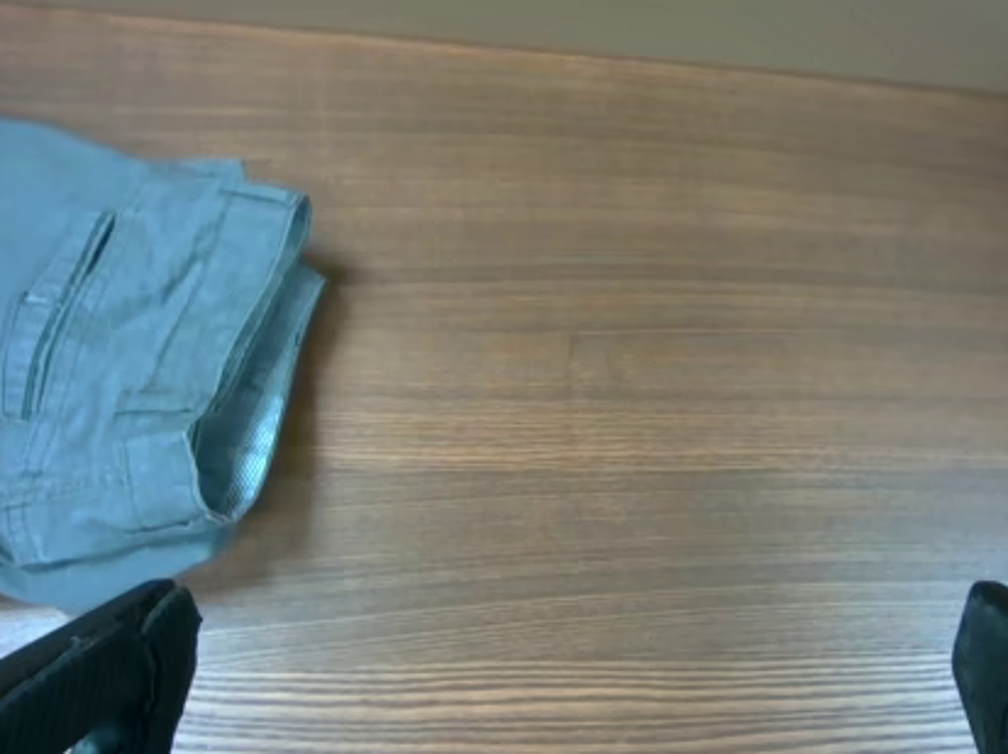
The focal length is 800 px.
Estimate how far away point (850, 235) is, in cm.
66.4
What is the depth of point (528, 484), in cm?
52.0
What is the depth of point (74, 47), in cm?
61.1
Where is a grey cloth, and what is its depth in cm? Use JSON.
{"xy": [59, 298], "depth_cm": 43.4}
